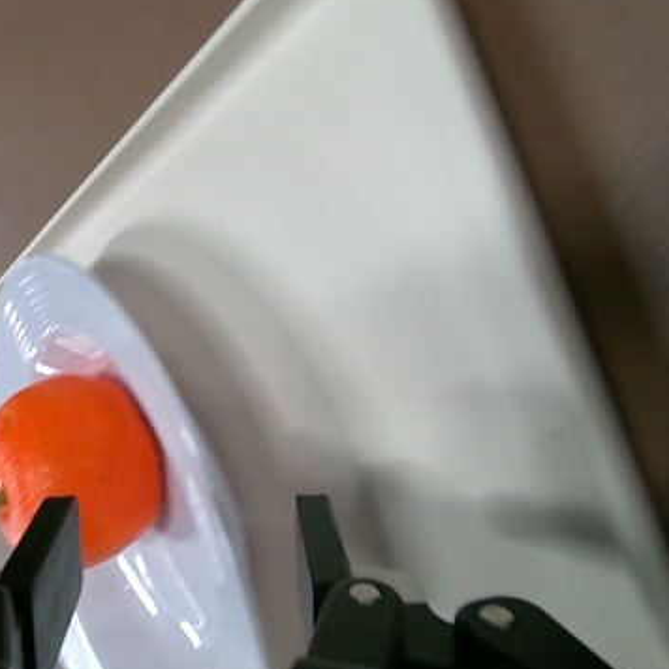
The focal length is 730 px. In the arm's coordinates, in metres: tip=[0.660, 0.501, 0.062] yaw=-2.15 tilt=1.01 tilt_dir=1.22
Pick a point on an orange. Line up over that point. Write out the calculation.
Orange: at (72, 435)
Where the gripper would land: (363, 454)
Error right in the picture: about -0.105 m
Error up in the picture: about -0.032 m (as if seen from straight overhead; perspective puts the point's pixel above the landing spot)
Picture right, in the arm's axes = (cos(yaw), sin(yaw)) = (cos(-2.15), sin(-2.15)) = (-0.547, -0.837)
Picture up, in the arm's axes = (-sin(yaw), cos(yaw)) = (0.837, -0.547)
Move = error right * picture right + error up * picture up = -0.105 * (-0.547, -0.837) + (-0.032) * (0.837, -0.547) = (0.031, 0.105) m
Goal = tip + move = (0.660, 0.501) + (0.031, 0.105) = (0.691, 0.606) m
Length of the move = sqrt(0.031^2 + 0.105^2) = 0.109 m
Already lined up (within 0.02 m)? 0.109 >= 0.02, so no
